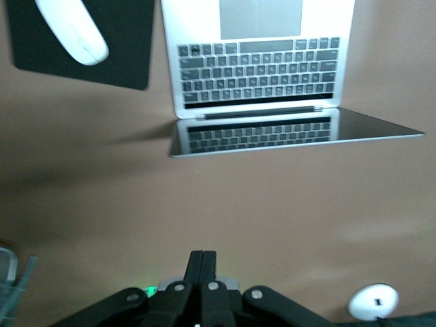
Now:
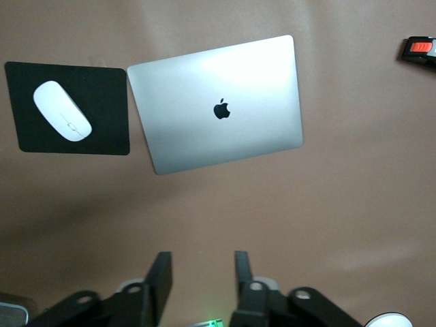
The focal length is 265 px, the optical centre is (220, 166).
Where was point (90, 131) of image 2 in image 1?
[106, 55]
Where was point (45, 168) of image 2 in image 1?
[45, 93]
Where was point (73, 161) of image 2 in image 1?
[80, 90]
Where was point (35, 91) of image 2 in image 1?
out of view
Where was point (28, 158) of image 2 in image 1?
[24, 78]
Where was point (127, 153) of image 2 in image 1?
[145, 88]
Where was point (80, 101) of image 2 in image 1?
[95, 14]
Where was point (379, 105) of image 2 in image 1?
[426, 72]
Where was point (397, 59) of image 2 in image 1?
out of view
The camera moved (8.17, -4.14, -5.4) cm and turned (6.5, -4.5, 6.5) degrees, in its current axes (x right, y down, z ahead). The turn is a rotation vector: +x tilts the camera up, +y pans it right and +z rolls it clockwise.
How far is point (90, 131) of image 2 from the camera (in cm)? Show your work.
Same point in image 1: (106, 55)
Lens distortion: small
Without the rotation = (106, 55) rotated by (-6.5, 4.5, -6.5) degrees = (124, 103)
Disparity in x = 124 − 90 = 34 px
Pixels from centre = 124 − 220 = -96 px
Depth = (focal length × move right − pixels from centre × move ahead) / disparity = (265 × 8.17 − (-96) × (-5.4)) / 34 = (2165.05 − 518.4) / 34 = 1646.65 / 34 = 48.4 cm
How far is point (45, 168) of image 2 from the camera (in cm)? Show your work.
Same point in image 1: (45, 93)
Lens distortion: small
Without the rotation = (45, 93) rotated by (-6.5, 4.5, -6.5) degrees = (72, 145)
Disparity in x = 72 − 45 = 27 px
Pixels from centre = 72 − 220 = -148 px
Depth = (focal length × move right − pixels from centre × move ahead) / disparity = (265 × 8.17 − (-148) × (-5.4)) / 27 = (2165.05 − 799.2) / 27 = 1365.85 / 27 = 50.6 cm
